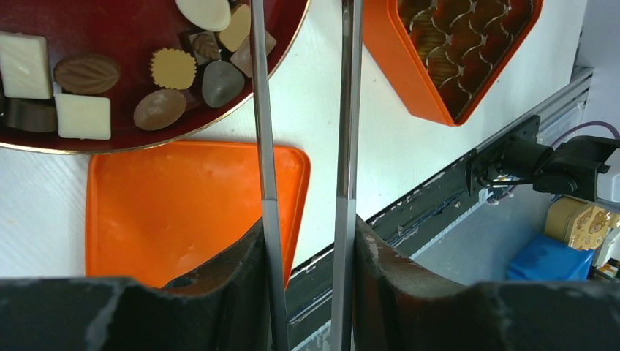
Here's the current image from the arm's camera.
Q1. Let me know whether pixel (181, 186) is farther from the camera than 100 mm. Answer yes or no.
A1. yes

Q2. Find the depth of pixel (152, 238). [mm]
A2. About 266 mm.

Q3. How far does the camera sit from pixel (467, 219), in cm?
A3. Roughly 56.7 cm.

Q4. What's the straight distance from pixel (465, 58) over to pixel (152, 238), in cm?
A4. My estimate is 36.3 cm.

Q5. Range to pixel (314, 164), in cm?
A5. Depth: 33.7 cm.

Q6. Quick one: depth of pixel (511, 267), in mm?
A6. Around 761 mm.

